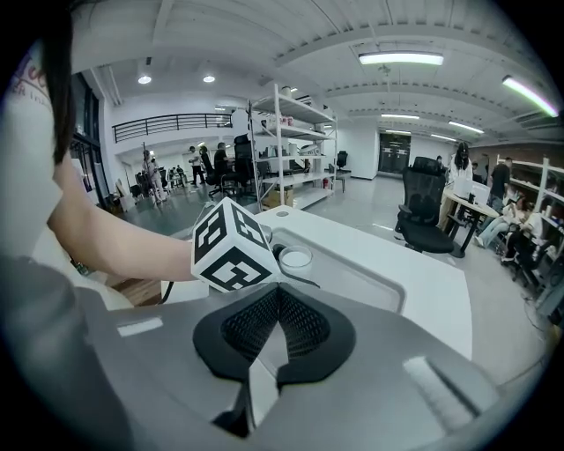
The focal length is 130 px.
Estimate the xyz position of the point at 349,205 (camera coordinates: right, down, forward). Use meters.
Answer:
(1.121, -0.274, 2.086)

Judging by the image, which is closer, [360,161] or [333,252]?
[333,252]

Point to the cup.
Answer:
[294, 257]

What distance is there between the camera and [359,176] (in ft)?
13.757

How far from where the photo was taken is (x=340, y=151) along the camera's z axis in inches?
166.34

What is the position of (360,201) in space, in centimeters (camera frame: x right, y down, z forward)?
(146.8, -38.9, 227.3)

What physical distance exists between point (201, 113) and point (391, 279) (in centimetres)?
656.5

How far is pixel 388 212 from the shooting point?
1824 mm

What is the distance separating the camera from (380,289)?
154 mm

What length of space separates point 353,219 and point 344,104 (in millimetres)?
3133

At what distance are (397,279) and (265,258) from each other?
219mm

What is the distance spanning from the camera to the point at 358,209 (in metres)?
1.966

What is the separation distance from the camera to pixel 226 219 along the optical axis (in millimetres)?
94

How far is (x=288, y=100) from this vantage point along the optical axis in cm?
108.3

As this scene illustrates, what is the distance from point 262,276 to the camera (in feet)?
0.329

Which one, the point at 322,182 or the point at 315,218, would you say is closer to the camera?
the point at 315,218

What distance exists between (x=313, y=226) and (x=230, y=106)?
691.4 cm

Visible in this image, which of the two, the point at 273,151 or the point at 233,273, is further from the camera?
the point at 273,151
